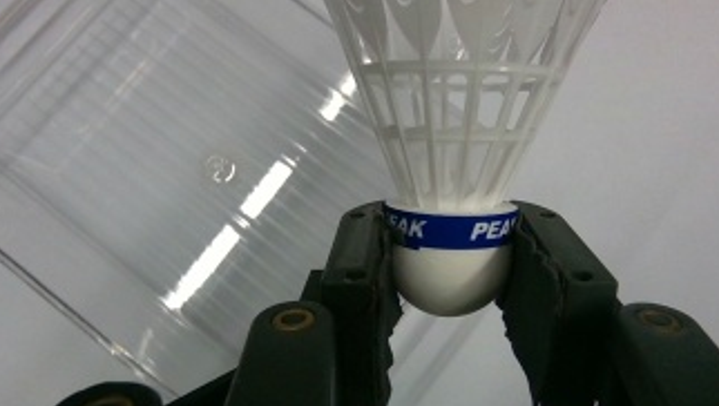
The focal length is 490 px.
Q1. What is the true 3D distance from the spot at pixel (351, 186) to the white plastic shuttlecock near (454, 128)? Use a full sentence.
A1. The direct distance between the spot at pixel (351, 186) and the white plastic shuttlecock near (454, 128) works out to 18.8 cm.

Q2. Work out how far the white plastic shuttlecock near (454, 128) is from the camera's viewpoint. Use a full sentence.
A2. The white plastic shuttlecock near (454, 128) has a depth from the camera of 8.4 cm.

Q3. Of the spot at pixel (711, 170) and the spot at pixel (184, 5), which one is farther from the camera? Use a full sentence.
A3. In terms of distance to the camera, between the spot at pixel (184, 5) and the spot at pixel (711, 170) the larger belongs to the spot at pixel (184, 5).

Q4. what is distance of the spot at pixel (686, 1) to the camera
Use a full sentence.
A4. The camera sees the spot at pixel (686, 1) at a depth of 27.8 cm.

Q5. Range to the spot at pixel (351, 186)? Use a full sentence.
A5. Relative to the camera, the spot at pixel (351, 186) sits at a depth of 27.1 cm.

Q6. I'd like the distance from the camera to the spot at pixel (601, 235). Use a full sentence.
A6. The camera sees the spot at pixel (601, 235) at a depth of 25.5 cm.

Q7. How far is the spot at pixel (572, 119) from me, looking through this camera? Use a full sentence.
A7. The spot at pixel (572, 119) sits 26.9 cm from the camera.

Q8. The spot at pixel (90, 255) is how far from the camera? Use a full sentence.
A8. Seen from the camera, the spot at pixel (90, 255) lies at a depth of 27.5 cm.

